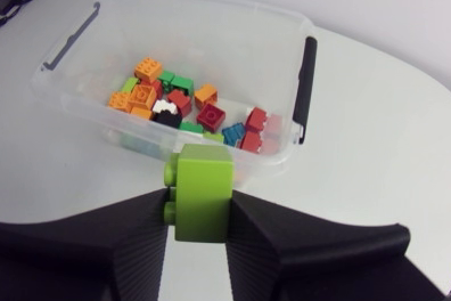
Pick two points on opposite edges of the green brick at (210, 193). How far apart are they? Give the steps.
Physical span ≈ 2.0 cm
Endpoints: (176, 192), (230, 194)
Span in the image = √((230 - 176)² + (194 - 192)²) = 54 px
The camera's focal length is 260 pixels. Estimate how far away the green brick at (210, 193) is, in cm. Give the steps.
Depth = focal length · physical span / span in the image = 260 · 2.0 / 54 = 9.6 cm
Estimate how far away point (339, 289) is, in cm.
3.7
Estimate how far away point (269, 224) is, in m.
0.06
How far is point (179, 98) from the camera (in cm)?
38.6
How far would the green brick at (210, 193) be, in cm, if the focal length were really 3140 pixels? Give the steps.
Depth = focal length · physical span / span in the image = 3140 · 2.0 / 54 = 116.3 cm
